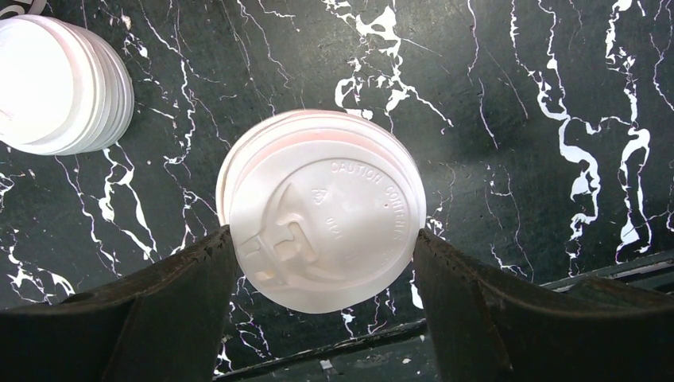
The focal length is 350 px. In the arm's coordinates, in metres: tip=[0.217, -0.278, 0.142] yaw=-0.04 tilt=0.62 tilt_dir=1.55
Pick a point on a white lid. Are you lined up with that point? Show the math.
White lid: pixel (323, 212)
Where the gripper would land, going straight down: (325, 235)
Error right in the picture ≈ -0.001 m
Error up in the picture ≈ 0.014 m
Picture right, in the arm's axes = (cos(yaw), sin(yaw)) = (cos(-0.04), sin(-0.04)) = (0.999, -0.040)
Picture up, in the arm's axes = (-sin(yaw), cos(yaw)) = (0.040, 0.999)
Move = error right * picture right + error up * picture up = -0.001 * (0.999, -0.040) + 0.014 * (0.040, 0.999) = (0.000, 0.014) m
Target = tip + move = (0.217, -0.278) + (0.000, 0.014) = (0.217, -0.264) m
Distance to move = sqrt(0.000^2 + 0.014^2) = 0.014 m
Lined up (within 0.02 m)? 0.014 < 0.02, so yes
